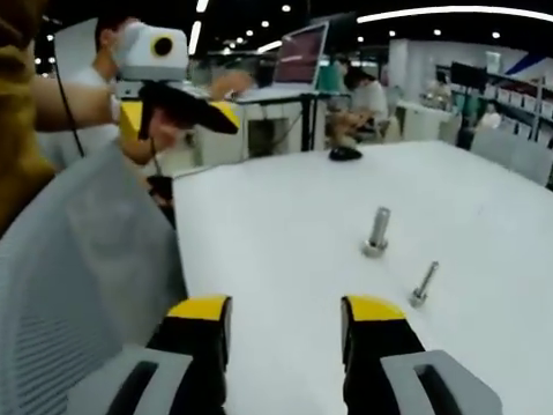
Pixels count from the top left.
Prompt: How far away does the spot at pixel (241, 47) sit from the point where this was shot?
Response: ~407.5 cm

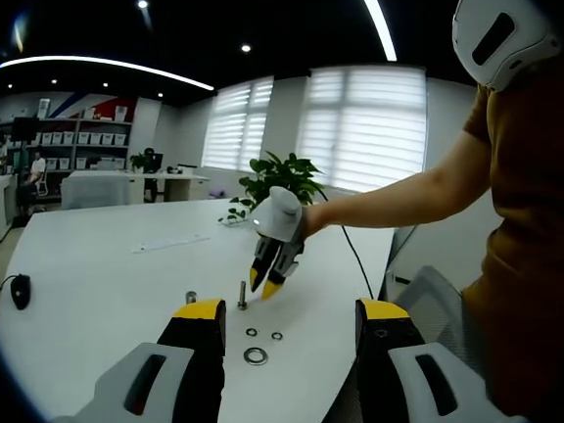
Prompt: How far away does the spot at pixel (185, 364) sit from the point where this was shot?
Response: ~5.1 cm

